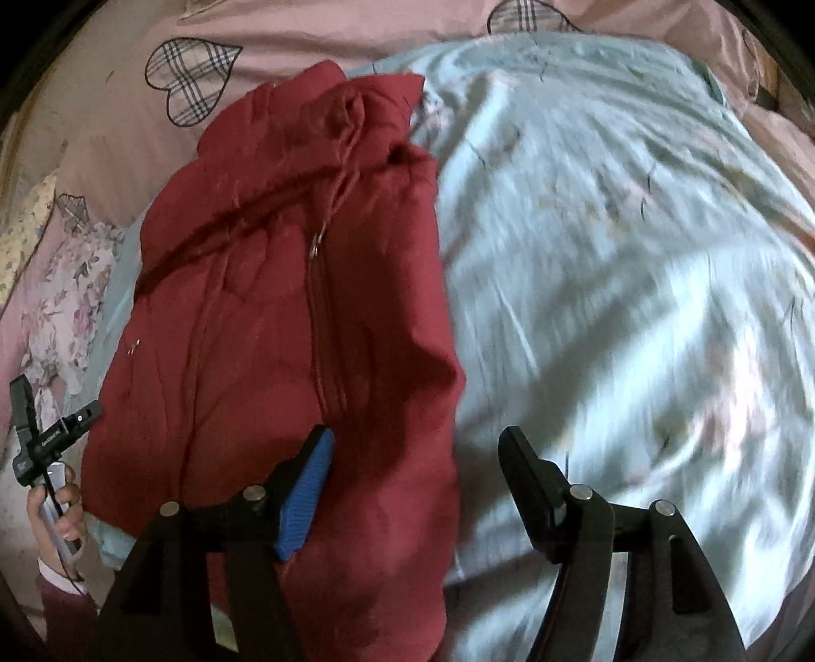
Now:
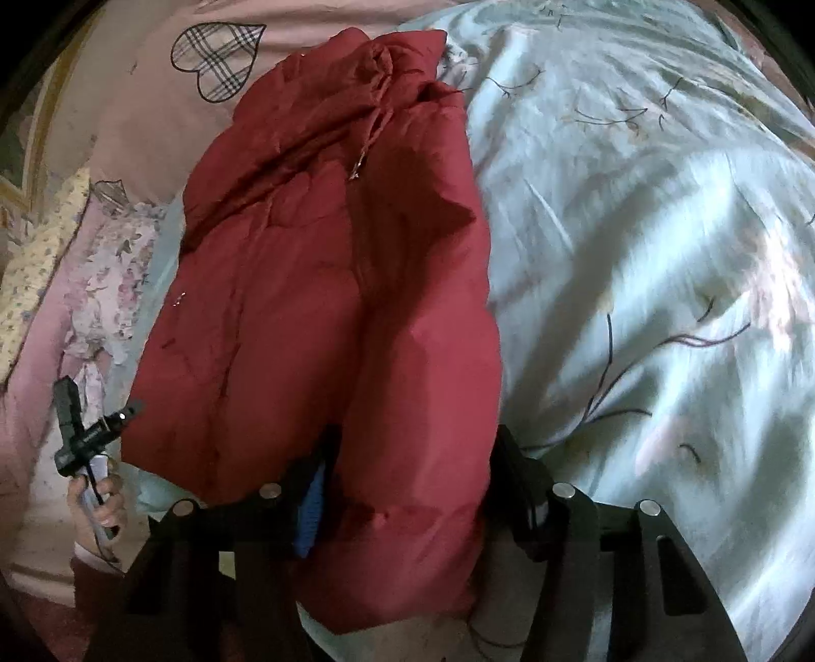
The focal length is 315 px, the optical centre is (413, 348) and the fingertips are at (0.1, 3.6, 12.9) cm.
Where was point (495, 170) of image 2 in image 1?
[464, 265]
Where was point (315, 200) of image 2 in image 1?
[273, 273]
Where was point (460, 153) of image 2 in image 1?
[430, 254]
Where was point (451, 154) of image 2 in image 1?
[421, 256]
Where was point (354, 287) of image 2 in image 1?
[316, 404]
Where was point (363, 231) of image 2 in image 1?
[324, 329]
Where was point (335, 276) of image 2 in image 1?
[295, 382]
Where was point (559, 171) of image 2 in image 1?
[531, 273]
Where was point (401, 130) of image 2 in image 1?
[367, 206]
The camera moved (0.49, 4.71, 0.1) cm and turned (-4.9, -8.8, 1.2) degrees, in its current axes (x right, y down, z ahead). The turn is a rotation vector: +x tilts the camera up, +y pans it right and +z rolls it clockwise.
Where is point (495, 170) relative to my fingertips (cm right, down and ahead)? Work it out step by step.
Same point in image 1: (464, 265)
Lens distortion: too large to triangulate
Depth by eye ≈ 17.3 cm
Right of the camera ≈ 5.3 cm
Down from the camera ≈ -11.4 cm
Offset = (right, down, depth) - fingertips = (5.3, -11.4, 17.3) - (0.1, 3.6, 12.9) = (5.2, -15.0, 4.4) cm
Would closing now pinch that exact spot? no
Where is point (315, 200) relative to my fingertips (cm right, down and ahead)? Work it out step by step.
Same point in image 1: (273, 273)
Lens distortion: too large to triangulate
Depth by eye ≈ 23.0 cm
Right of the camera ≈ -8.1 cm
Down from the camera ≈ -12.2 cm
Offset = (right, down, depth) - fingertips = (-8.1, -12.2, 23.0) - (0.1, 3.6, 12.9) = (-8.2, -15.8, 10.1) cm
Would closing now pinch that exact spot? no
